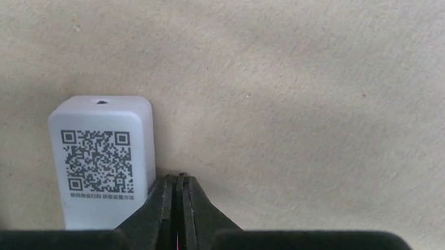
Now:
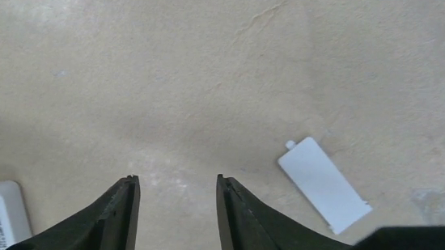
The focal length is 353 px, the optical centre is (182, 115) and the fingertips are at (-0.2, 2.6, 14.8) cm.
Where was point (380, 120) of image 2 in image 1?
out of view
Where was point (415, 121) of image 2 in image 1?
out of view
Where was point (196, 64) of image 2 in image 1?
out of view
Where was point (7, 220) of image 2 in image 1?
[142, 155]
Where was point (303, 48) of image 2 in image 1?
out of view
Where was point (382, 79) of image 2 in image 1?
out of view
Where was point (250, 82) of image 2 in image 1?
out of view
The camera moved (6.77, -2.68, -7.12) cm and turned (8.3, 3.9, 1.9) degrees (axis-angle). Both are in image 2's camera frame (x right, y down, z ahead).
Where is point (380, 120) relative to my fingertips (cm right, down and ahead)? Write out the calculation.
Same point in image 1: out of view, so can't triangulate
Estimated depth ≈ 19.8 cm
Right of the camera = (x - centre x) * depth / focal length = (380 - 182) * 19.8 / 353 = 11.1 cm
Down from the camera = (y - centre y) * depth / focal length = (120 - 115) * 19.8 / 353 = 0.3 cm
Offset = (right, down, depth) - fingertips = (11.1, 0.3, 19.8) - (-0.2, 2.6, 14.8) = (11.3, -2.3, 5.0) cm
Would closing now pinch that exact spot? no
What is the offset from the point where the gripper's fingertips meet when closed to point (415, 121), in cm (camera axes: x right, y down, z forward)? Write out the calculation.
Same point in image 1: out of view, so can't triangulate
Estimated depth ≈ 19.7 cm
Right of the camera ≈ 13.2 cm
Down from the camera ≈ 0.3 cm
Offset = (right, down, depth) - fingertips = (13.2, 0.3, 19.7) - (-0.2, 2.6, 14.8) = (13.4, -2.3, 4.9) cm
Would closing now pinch that exact spot? no
